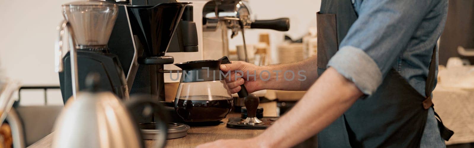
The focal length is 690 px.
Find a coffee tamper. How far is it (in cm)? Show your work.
Location: (251, 110)
Opposite edges: (251, 93), (251, 125)
Span in pixels = 125 − 93 = 32 px
Real span ≈ 8.7 cm
Depth = focal length × real span / span in pixels = 690 × 8.7 / 32 = 187.6 cm
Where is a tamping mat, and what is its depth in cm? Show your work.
Location: (262, 126)
Opposite edges: (227, 124), (278, 118)
Span in pixels = √((278 − 227)² + (124 − 118)²) = 51 px
Real span ≈ 14.2 cm
Depth = focal length × real span / span in pixels = 690 × 14.2 / 51 = 192.1 cm
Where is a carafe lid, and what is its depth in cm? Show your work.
Location: (200, 70)
Opposite edges: (175, 65), (222, 72)
Span in pixels = √((222 − 175)² + (72 − 65)²) = 48 px
Real span ≈ 12.7 cm
Depth = focal length × real span / span in pixels = 690 × 12.7 / 48 = 182.6 cm
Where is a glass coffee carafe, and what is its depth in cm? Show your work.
Location: (202, 92)
Opposite edges: (198, 60), (206, 121)
Span in pixels = √((206 − 198)² + (121 − 60)²) = 62 px
Real span ≈ 16.2 cm
Depth = focal length × real span / span in pixels = 690 × 16.2 / 62 = 180.3 cm
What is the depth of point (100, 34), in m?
1.56
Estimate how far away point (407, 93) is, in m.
1.61
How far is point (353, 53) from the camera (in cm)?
144.2
